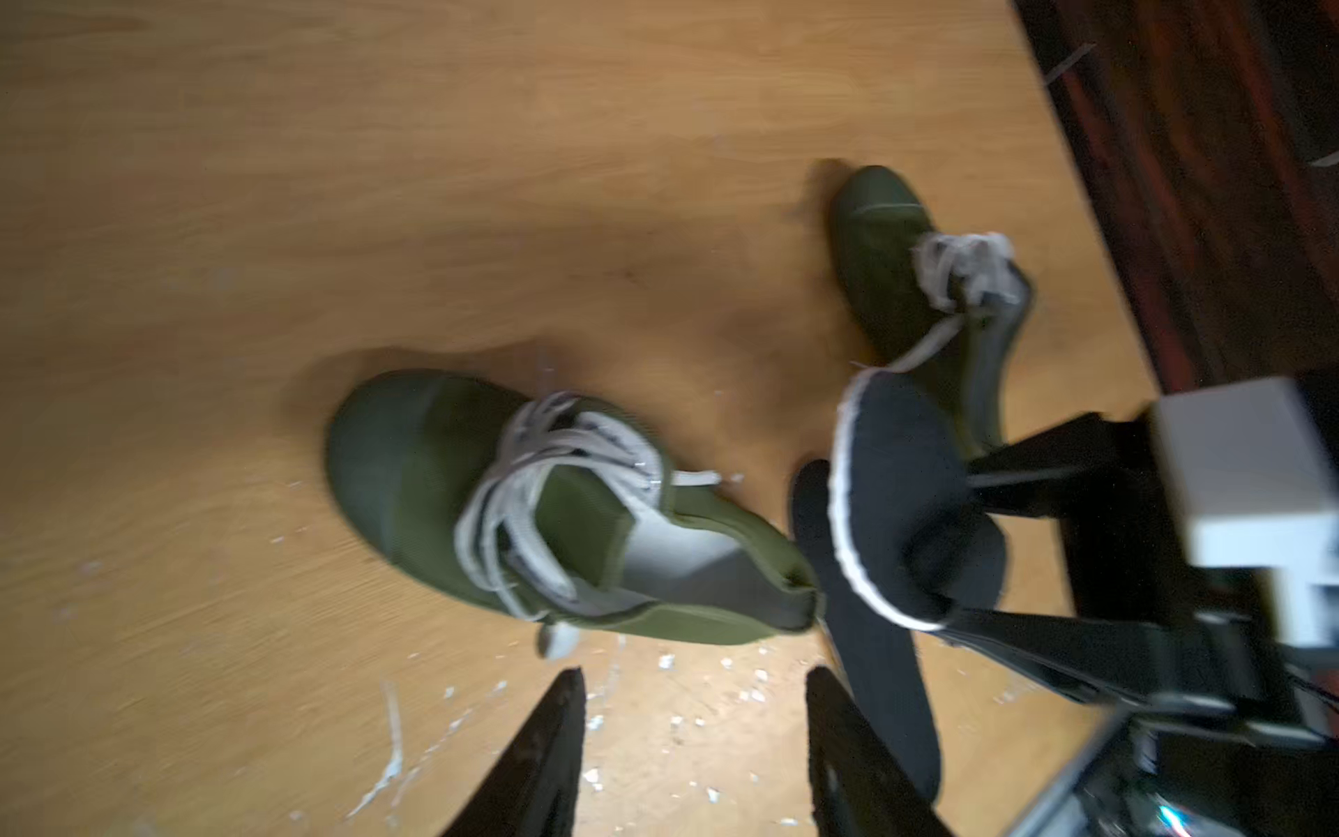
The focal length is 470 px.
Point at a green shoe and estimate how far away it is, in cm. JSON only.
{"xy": [936, 291], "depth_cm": 30.6}
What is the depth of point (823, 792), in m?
0.08
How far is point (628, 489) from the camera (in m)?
0.21
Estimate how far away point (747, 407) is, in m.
0.34
